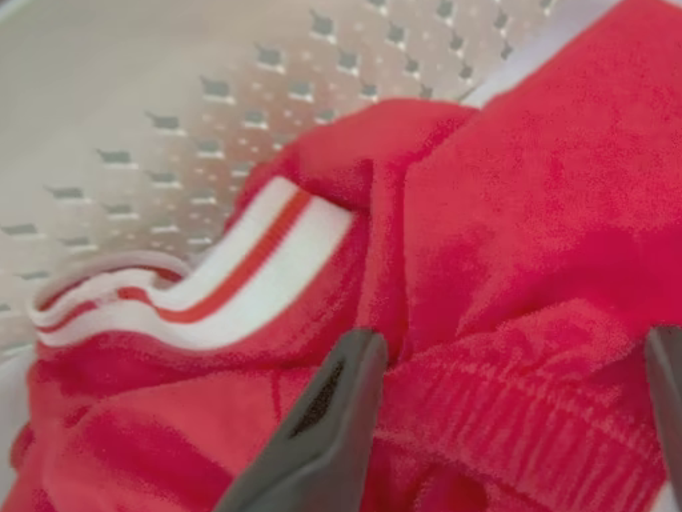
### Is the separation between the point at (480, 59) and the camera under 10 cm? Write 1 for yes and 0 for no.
0

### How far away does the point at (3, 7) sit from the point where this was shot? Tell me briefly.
The point at (3, 7) is at a depth of 11.7 cm.

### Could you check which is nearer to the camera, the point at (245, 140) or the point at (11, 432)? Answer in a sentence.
Of the point at (11, 432) and the point at (245, 140), the one nearer the lens is the point at (245, 140).

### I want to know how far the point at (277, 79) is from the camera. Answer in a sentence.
The camera sees the point at (277, 79) at a depth of 15.4 cm.

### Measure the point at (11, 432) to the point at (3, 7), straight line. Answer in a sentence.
The straight-line distance between the point at (11, 432) and the point at (3, 7) is 12.2 cm.

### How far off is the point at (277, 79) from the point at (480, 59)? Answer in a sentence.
A straight line from the point at (480, 59) to the point at (277, 79) would be 5.2 cm long.

